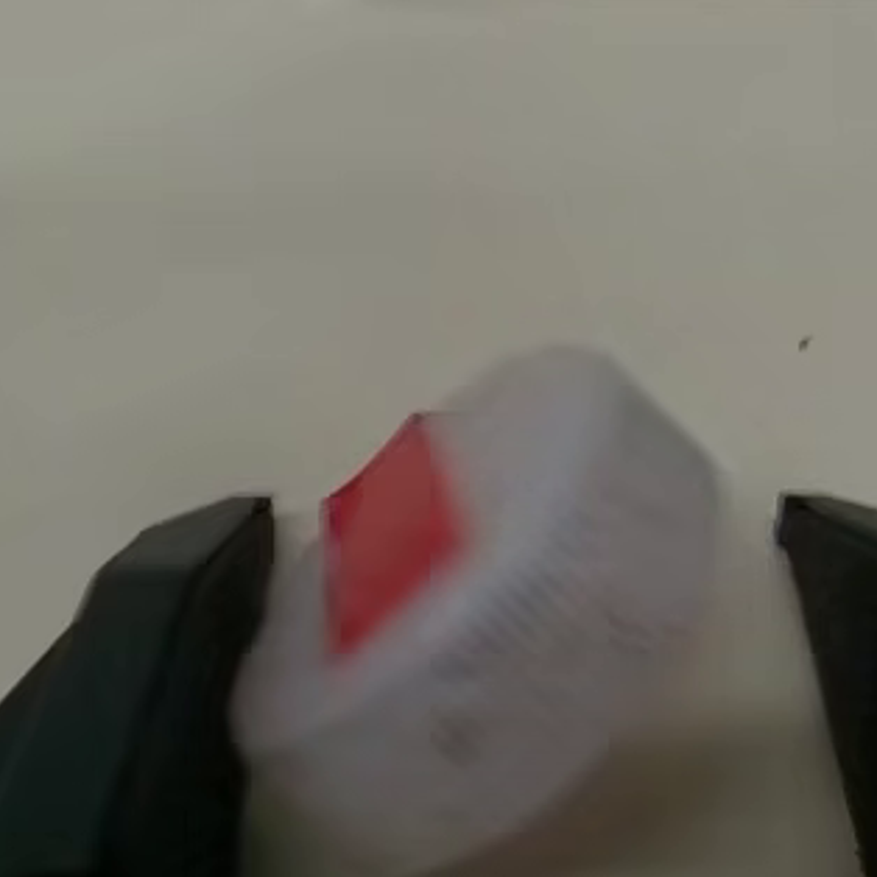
Width of the bottle cap at <476, 596> please.
(A) 0.11 m (B) 0.22 m (C) 0.05 m (D) 0.03 m
Answer: D
how long the bottle cap at <476, 596> in real life
(A) 0.02 m (B) 0.04 m (C) 0.08 m
Answer: B
